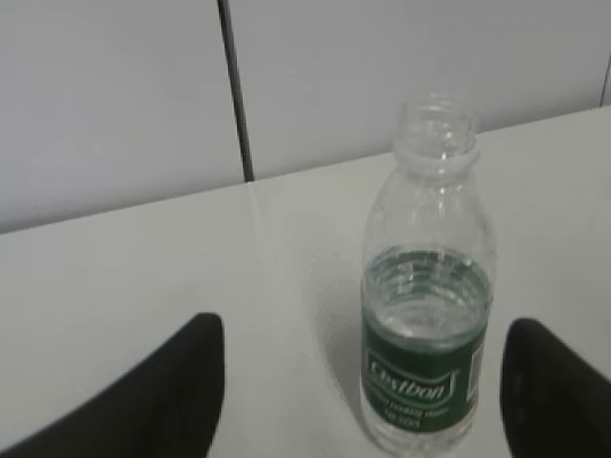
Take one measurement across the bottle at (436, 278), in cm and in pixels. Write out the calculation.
Actual size ~ 5.6 cm
Opposite edges: (362, 274), (494, 282)
Size in the image = sqrt((494 - 362)**2 + (282 - 274)**2) = 132 px
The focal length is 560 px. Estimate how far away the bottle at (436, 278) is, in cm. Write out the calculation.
Depth = focal length * actual size / size in the image = 560 * 5.6 / 132 = 23.8 cm
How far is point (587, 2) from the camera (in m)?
0.561
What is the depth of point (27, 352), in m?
0.338
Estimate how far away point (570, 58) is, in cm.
58.9
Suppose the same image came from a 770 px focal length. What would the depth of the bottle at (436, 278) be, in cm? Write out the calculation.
Depth = focal length * actual size / size in the image = 770 * 5.6 / 132 = 32.7 cm
